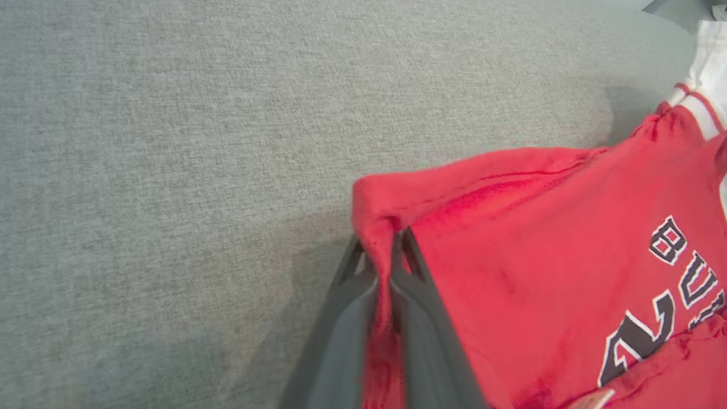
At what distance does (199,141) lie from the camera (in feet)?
0.479

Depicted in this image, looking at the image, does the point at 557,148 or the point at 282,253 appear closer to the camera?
the point at 282,253

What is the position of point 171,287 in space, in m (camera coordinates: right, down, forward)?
(-0.068, 0.030, 0.124)

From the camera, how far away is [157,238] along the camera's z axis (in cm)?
12.8

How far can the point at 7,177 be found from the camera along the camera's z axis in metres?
0.118

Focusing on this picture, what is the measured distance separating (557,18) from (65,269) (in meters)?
0.393

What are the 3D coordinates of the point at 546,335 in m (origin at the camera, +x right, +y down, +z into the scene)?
(0.092, 0.065, 0.167)

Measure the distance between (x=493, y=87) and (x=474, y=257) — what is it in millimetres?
125

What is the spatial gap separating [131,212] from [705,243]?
37.3 centimetres

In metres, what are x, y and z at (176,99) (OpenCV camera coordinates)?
(-0.080, -0.045, 0.150)

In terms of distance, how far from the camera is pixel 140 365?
0.113 meters

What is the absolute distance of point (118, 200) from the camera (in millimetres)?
128

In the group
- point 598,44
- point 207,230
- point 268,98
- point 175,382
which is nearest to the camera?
point 175,382

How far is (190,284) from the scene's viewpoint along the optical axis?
0.413 feet

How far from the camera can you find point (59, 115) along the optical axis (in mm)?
132

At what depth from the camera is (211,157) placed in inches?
5.71

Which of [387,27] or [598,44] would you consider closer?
[387,27]

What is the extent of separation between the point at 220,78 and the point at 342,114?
5.8 centimetres

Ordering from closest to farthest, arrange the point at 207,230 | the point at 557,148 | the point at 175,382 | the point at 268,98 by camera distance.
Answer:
1. the point at 175,382
2. the point at 207,230
3. the point at 268,98
4. the point at 557,148

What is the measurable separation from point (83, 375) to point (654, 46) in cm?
55.8

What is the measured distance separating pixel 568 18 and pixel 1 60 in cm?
40.7

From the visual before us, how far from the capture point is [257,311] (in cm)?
13.0

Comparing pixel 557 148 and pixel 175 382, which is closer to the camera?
pixel 175 382
